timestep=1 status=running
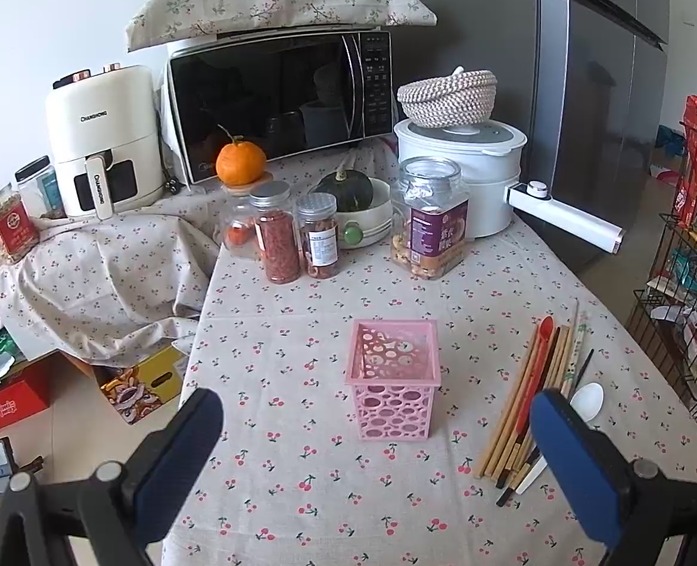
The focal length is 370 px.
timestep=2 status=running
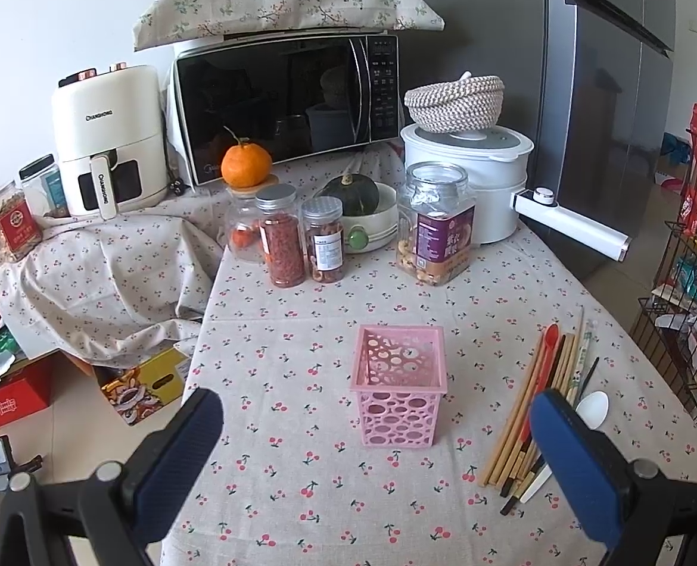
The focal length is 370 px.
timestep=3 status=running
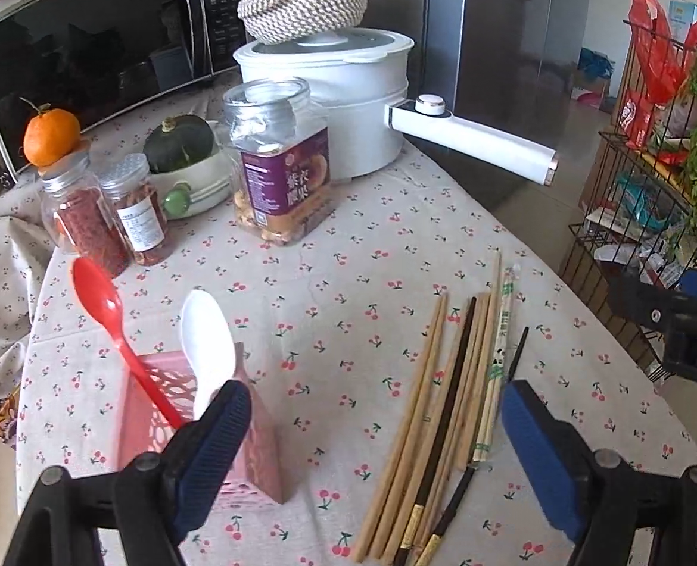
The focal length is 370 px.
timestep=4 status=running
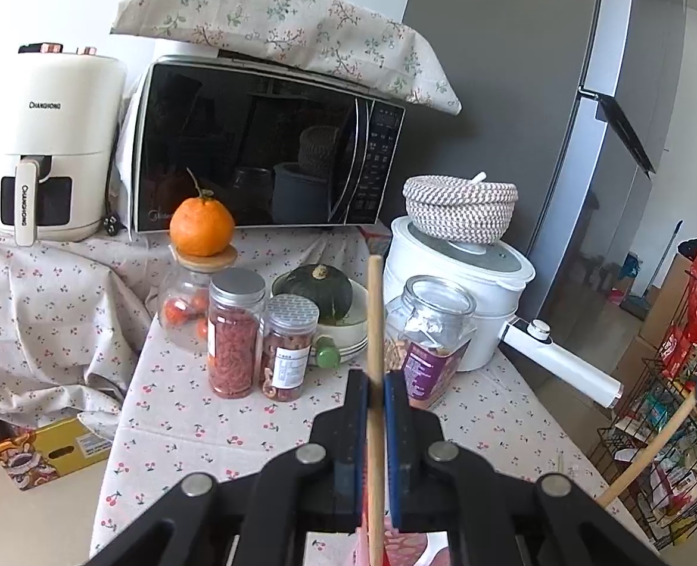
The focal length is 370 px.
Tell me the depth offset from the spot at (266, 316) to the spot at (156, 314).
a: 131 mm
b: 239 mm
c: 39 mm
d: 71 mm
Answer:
a: 131 mm
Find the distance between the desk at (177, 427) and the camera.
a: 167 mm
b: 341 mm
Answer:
b: 341 mm
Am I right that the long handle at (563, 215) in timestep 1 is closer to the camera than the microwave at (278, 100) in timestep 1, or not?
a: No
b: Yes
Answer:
b: Yes
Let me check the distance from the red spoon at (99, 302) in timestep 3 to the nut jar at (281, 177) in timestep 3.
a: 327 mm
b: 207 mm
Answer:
b: 207 mm
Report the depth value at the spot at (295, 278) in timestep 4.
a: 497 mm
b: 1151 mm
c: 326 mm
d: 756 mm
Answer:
a: 497 mm
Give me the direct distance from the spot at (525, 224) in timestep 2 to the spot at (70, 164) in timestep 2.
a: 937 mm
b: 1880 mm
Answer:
a: 937 mm
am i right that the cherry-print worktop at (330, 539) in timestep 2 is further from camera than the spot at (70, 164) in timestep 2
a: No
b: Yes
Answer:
a: No
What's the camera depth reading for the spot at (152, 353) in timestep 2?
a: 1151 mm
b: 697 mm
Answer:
b: 697 mm
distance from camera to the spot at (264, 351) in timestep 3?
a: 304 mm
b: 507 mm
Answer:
a: 304 mm
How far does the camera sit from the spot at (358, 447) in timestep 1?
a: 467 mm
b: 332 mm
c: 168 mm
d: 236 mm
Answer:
b: 332 mm
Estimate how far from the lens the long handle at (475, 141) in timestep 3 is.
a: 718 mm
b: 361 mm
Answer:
b: 361 mm
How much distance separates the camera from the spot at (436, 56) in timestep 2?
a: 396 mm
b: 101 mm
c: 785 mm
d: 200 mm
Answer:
c: 785 mm
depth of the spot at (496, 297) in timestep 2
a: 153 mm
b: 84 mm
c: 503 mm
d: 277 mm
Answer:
c: 503 mm
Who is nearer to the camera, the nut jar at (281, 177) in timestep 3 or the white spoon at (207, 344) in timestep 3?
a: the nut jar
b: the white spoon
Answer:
b: the white spoon
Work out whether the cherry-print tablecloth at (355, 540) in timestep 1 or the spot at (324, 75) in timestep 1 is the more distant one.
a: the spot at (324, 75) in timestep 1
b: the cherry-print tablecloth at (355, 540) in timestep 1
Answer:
a: the spot at (324, 75) in timestep 1
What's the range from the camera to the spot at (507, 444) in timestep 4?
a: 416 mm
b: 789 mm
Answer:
a: 416 mm
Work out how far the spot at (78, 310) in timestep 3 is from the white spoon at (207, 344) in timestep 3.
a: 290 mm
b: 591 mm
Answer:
a: 290 mm
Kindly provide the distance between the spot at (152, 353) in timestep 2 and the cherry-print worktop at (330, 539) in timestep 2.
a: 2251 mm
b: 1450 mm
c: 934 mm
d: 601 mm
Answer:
d: 601 mm
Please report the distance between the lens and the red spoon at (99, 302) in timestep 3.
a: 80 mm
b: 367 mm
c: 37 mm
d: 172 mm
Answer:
d: 172 mm
